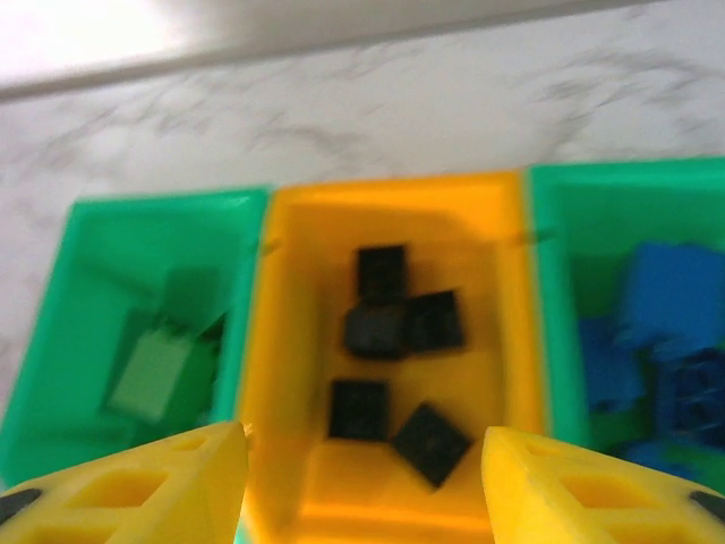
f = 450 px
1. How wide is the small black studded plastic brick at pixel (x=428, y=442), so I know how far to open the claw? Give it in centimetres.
around 3 centimetres
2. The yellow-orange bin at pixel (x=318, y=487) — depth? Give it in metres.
around 0.24 metres
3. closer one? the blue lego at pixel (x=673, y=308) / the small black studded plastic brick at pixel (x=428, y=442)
the blue lego
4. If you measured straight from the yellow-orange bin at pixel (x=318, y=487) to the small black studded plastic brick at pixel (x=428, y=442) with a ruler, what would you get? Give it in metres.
around 0.07 metres
